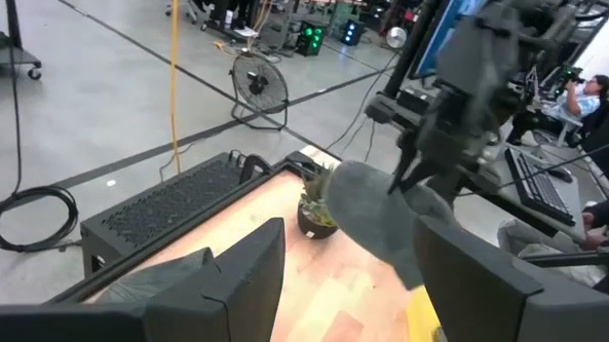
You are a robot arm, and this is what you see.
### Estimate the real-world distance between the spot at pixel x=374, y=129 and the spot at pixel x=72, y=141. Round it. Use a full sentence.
The 3D distance between the spot at pixel x=374, y=129 and the spot at pixel x=72, y=141 comes to 2.9 meters.

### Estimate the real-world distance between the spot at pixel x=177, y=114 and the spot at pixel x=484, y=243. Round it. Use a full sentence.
The 3D distance between the spot at pixel x=177, y=114 and the spot at pixel x=484, y=243 comes to 3.0 meters.

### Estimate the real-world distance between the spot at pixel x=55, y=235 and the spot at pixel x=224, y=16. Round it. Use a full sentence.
The 3D distance between the spot at pixel x=55, y=235 and the spot at pixel x=224, y=16 comes to 4.3 meters.

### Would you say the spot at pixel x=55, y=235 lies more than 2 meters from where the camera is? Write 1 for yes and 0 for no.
0

